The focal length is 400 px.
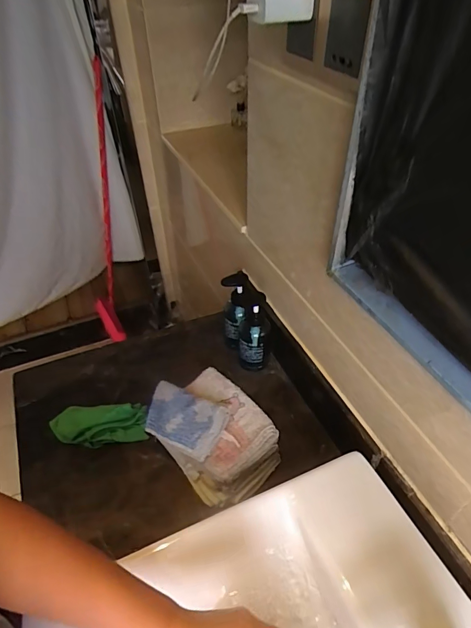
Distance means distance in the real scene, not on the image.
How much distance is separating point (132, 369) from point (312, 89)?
58.3 centimetres

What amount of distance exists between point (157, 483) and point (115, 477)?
2.80 inches

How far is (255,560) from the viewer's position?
17.50 inches

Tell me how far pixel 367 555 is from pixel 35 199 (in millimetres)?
1270

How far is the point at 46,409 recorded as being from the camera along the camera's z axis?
0.746 metres

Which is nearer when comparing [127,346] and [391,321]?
[391,321]

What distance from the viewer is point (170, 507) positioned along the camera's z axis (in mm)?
602

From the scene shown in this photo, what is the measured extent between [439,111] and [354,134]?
0.097 meters

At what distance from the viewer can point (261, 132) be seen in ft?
2.191

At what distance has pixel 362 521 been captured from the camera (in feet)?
1.488

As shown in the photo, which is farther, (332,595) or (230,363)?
(230,363)

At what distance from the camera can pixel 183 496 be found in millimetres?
609

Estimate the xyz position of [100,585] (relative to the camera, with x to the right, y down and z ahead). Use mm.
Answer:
(-120, 242, 339)

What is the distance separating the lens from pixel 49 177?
1225 millimetres

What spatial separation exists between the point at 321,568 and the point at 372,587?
5.7 cm

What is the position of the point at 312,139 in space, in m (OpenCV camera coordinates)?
(0.101, -0.225, 0.535)

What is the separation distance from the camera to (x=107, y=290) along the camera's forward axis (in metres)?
1.778

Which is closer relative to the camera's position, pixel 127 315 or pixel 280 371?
pixel 280 371

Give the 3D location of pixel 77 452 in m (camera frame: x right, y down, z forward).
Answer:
(-0.271, 0.239, 0.675)

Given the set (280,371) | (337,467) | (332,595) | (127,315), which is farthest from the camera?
(127,315)

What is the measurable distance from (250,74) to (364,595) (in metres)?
0.738

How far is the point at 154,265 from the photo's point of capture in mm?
1995

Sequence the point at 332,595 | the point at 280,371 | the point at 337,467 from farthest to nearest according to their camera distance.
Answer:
the point at 280,371 > the point at 337,467 > the point at 332,595
